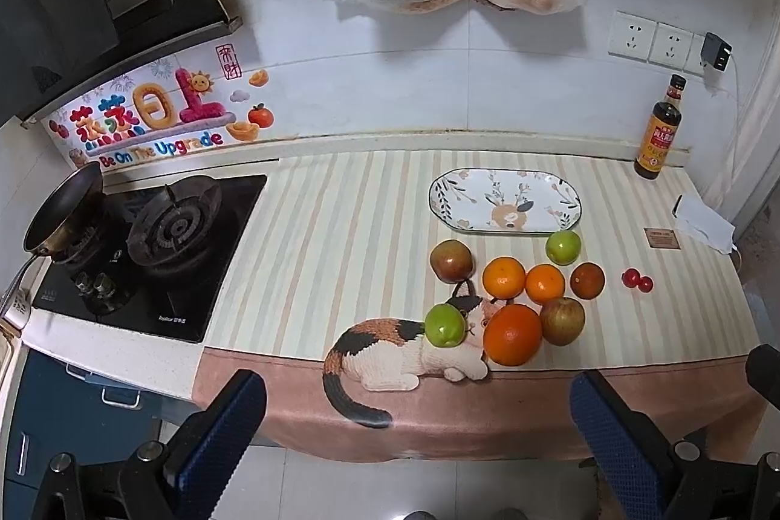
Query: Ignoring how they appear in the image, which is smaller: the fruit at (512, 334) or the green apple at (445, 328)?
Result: The green apple.
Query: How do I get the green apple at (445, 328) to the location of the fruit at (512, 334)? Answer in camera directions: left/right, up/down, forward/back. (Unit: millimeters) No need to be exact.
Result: 84 millimeters right, 4 millimeters down and 30 millimeters back.
